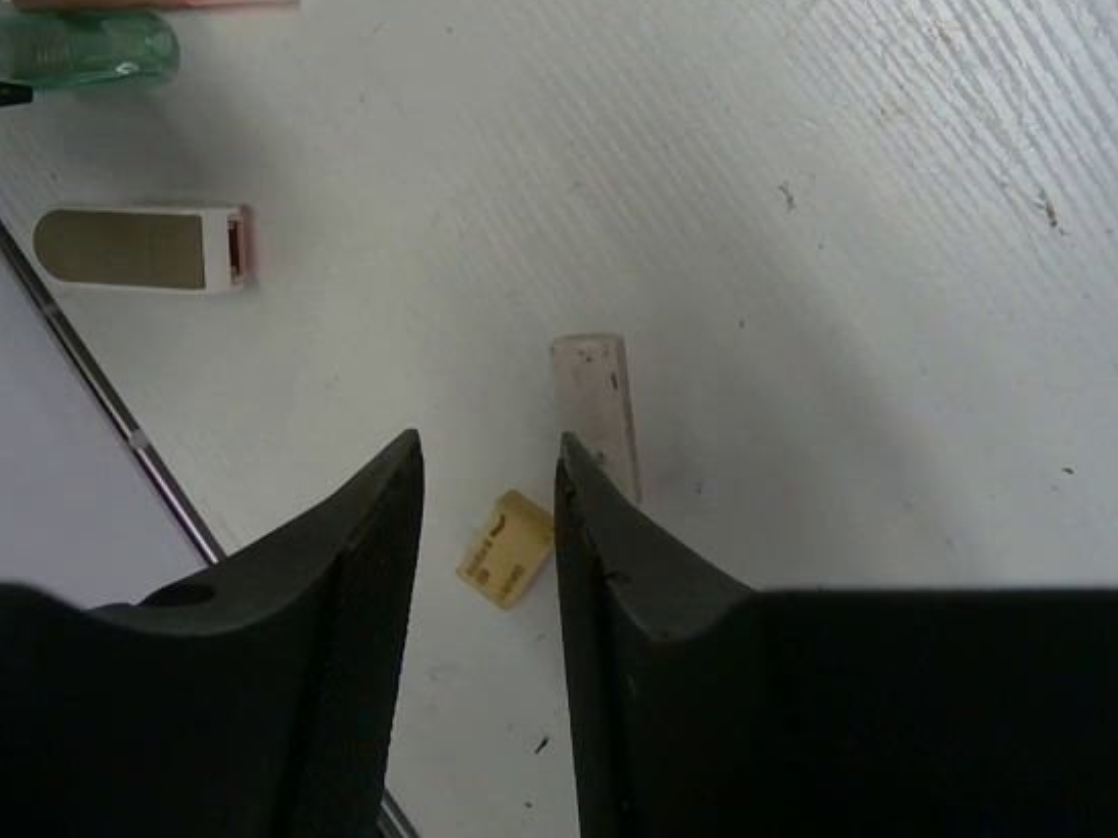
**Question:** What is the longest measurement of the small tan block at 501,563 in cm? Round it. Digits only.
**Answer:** 3

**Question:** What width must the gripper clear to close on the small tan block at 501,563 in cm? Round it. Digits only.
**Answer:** 2

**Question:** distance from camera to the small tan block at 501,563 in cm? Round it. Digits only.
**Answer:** 26

